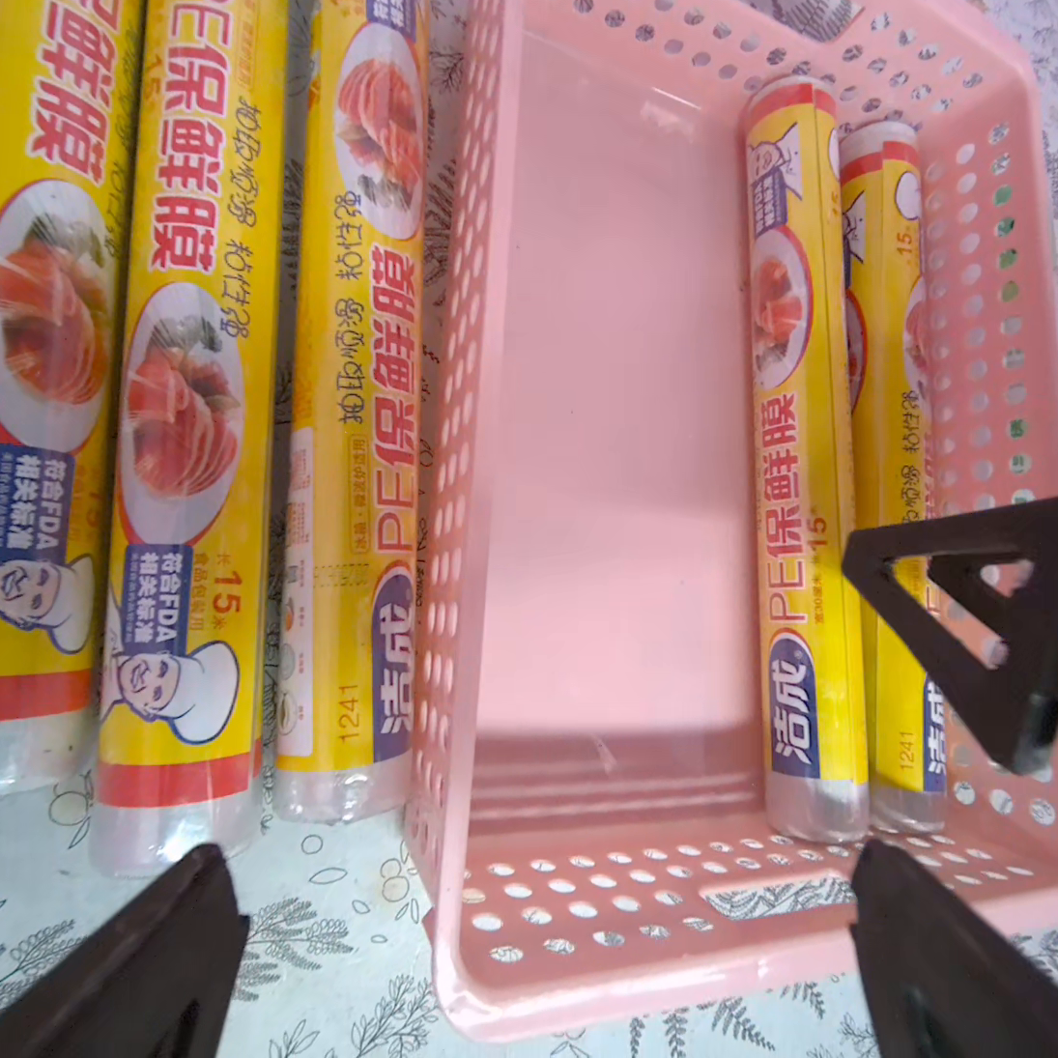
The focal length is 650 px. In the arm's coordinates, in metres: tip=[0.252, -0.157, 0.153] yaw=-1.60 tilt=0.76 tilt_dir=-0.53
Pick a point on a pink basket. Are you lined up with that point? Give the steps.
Pink basket: at (653, 913)
Where the gripper would land if it went straight down: (449, 780)
Error right in the picture ≈ 0.067 m
Error up in the picture ≈ -0.044 m
Picture right, in the arm's axes = (cos(yaw), sin(yaw)) = (cos(-1.60), sin(-1.60)) = (-0.029, -1.000)
Picture up, in the arm's axes = (-sin(yaw), cos(yaw)) = (1.000, -0.029)
Move = error right × picture right + error up × picture up = 0.067 × (-0.029, -1.000) + (-0.044) × (1.000, -0.029) = (-0.046, -0.066) m
Target = tip + move = (0.252, -0.157) + (-0.046, -0.066) = (0.206, -0.223) m
Length of the move = √((-0.046)² + (-0.066)²) = 0.080 m
Lined up (within 0.02 m)? 0.080 ≥ 0.02, so no
